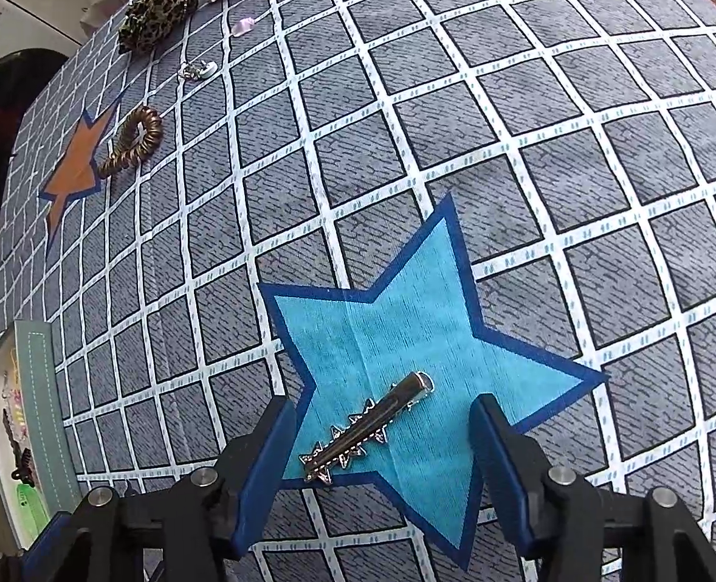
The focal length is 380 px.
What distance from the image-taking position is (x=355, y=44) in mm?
167

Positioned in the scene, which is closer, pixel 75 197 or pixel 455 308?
pixel 455 308

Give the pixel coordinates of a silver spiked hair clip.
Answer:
(366, 427)

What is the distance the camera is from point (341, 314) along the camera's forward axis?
0.14 metres

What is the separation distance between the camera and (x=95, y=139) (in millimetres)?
252

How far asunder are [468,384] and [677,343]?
0.272ft

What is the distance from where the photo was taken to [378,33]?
0.16m

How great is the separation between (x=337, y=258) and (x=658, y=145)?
0.15 m

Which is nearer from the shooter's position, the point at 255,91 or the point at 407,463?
the point at 407,463

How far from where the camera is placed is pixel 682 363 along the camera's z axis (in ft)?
0.32

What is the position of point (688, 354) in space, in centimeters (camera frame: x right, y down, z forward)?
(12.2, 2.2, 9.6)

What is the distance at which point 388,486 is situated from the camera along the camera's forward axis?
0.13m

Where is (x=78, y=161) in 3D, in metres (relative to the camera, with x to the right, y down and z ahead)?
(-0.258, -0.121, 0.258)

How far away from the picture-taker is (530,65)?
13.3 cm

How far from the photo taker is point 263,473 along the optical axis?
3.26 inches

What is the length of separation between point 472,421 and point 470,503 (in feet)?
0.11

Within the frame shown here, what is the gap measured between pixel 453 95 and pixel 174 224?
6.17 inches

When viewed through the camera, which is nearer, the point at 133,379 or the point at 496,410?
the point at 496,410
